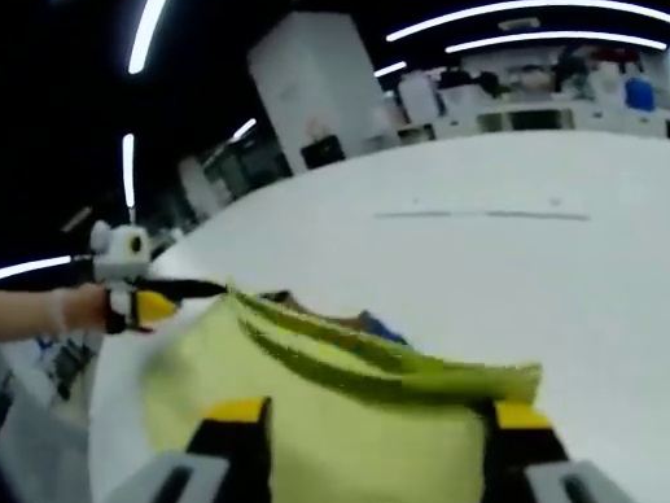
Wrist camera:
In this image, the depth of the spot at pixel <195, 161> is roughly 486.0 centimetres.
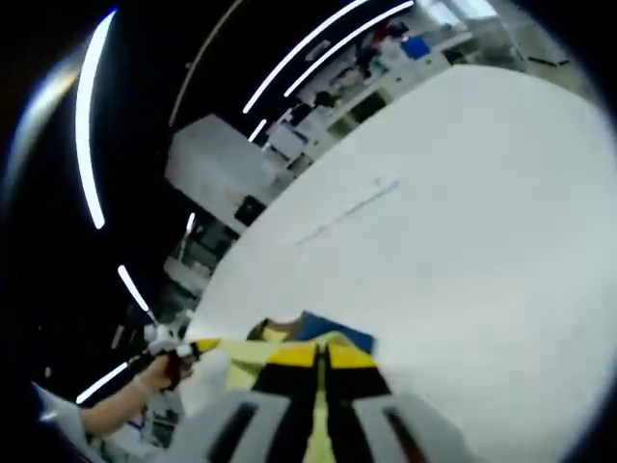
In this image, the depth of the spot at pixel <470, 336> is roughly 10.8 centimetres.
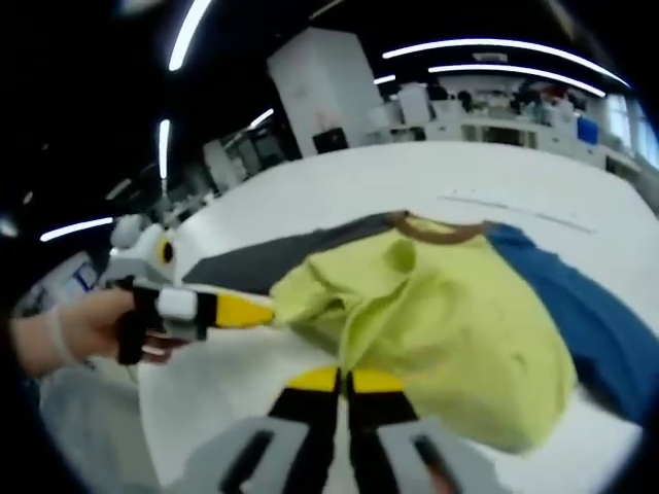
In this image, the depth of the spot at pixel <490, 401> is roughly 9.4 centimetres.
